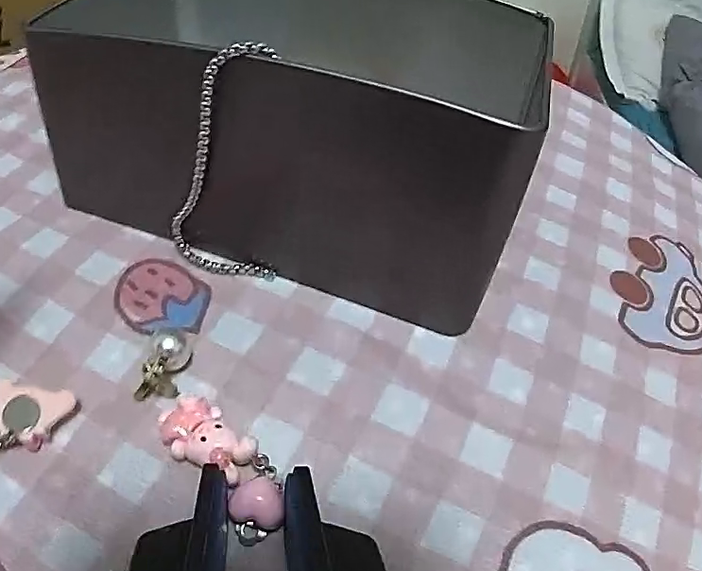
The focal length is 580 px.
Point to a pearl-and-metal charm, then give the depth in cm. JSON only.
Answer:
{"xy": [164, 367], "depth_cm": 14.2}

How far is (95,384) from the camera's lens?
136 millimetres

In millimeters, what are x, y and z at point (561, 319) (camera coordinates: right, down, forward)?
(66, 9, 175)

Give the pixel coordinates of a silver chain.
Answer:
(203, 143)

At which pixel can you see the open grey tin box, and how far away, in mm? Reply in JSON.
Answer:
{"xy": [301, 168], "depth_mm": 141}

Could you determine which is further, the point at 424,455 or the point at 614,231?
the point at 614,231

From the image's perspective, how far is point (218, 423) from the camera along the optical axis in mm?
132

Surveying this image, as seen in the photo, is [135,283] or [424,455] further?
[135,283]

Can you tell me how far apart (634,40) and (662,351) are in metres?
1.110

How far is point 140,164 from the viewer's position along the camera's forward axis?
15.7cm

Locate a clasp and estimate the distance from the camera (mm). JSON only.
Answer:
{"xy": [27, 419], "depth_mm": 121}

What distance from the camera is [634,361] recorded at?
0.551 ft

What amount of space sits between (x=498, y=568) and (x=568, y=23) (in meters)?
1.375

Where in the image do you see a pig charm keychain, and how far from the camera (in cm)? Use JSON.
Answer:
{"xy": [207, 444], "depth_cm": 12.6}

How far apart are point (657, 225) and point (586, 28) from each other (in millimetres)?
1202

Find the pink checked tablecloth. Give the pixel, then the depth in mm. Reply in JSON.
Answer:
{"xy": [585, 405], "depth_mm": 154}

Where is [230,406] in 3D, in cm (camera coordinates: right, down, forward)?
(-2.9, 2.9, 13.8)

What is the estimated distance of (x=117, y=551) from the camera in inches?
4.27

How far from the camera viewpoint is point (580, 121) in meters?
0.265

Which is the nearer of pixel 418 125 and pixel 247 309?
pixel 418 125

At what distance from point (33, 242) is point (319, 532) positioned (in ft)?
0.439

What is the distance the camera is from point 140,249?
0.563 ft

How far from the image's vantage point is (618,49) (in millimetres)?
1028
